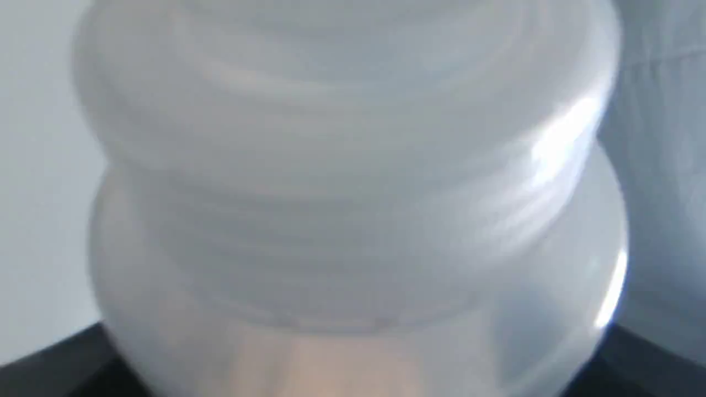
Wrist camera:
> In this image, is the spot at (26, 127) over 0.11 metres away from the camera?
Yes.
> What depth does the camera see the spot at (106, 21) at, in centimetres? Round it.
28
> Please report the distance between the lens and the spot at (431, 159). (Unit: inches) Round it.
11
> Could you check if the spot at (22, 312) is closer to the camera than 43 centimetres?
Yes.
